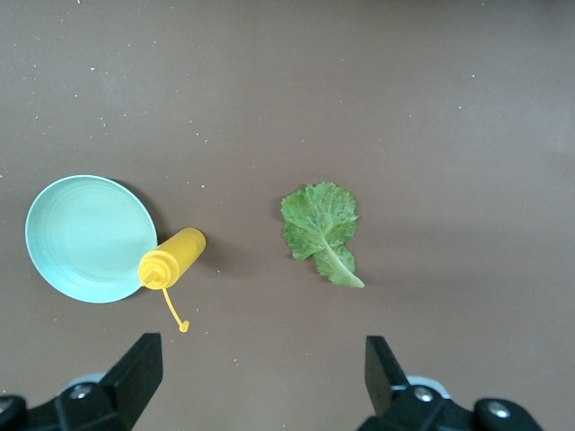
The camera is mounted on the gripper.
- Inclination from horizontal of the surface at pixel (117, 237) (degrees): 2
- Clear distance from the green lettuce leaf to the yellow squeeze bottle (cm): 11.7
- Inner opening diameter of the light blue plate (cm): 18.2
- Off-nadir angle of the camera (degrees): 11
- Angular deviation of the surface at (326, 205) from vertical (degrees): 78
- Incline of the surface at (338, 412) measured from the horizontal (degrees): 0
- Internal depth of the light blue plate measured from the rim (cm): 2.0
